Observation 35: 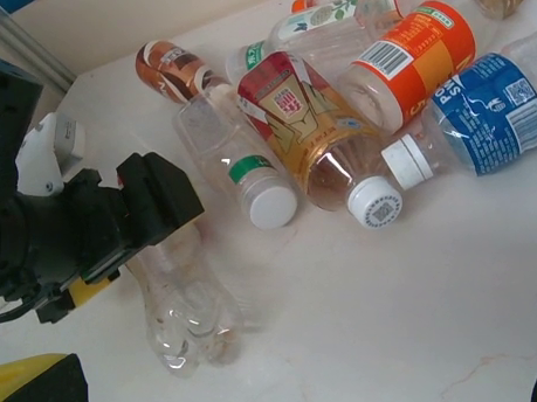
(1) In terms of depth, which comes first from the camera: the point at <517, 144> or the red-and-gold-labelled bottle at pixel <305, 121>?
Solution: The point at <517, 144>.
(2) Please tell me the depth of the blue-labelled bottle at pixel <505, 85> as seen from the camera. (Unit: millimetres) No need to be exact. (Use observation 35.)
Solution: 245 millimeters.
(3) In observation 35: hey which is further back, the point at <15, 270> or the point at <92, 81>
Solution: The point at <92, 81>.
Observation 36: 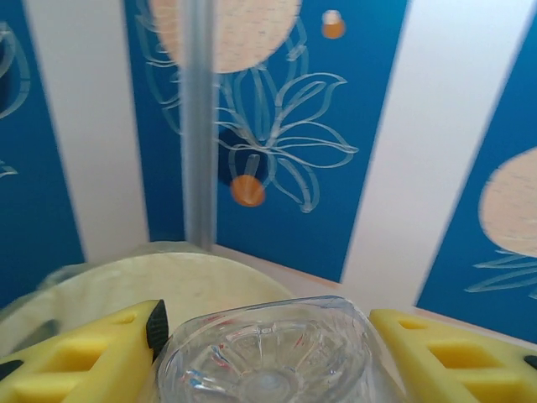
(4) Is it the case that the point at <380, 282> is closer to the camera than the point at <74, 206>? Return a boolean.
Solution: False
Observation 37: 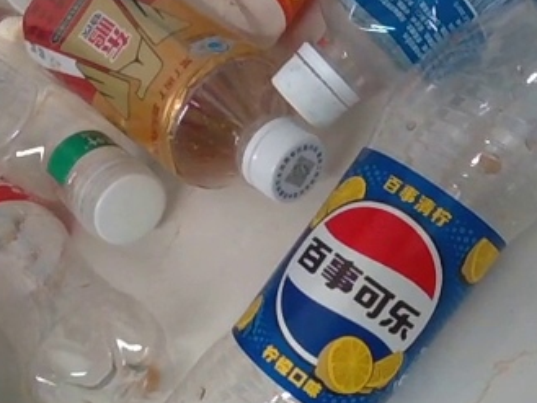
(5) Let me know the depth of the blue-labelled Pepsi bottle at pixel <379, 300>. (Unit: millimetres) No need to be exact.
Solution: 191 millimeters.
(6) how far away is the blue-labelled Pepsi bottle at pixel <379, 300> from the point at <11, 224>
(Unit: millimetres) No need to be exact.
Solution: 201 millimeters.
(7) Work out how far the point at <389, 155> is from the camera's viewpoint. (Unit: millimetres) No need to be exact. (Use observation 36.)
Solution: 458 millimeters.
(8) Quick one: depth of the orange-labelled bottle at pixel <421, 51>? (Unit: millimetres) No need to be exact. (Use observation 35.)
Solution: 306 millimeters.
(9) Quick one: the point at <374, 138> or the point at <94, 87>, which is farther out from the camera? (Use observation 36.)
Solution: The point at <374, 138>.
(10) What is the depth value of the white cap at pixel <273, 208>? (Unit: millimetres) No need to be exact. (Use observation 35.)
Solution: 334 millimeters.
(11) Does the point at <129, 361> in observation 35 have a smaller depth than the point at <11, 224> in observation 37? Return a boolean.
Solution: False
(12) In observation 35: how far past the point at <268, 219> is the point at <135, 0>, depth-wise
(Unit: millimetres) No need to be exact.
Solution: 337 millimeters.
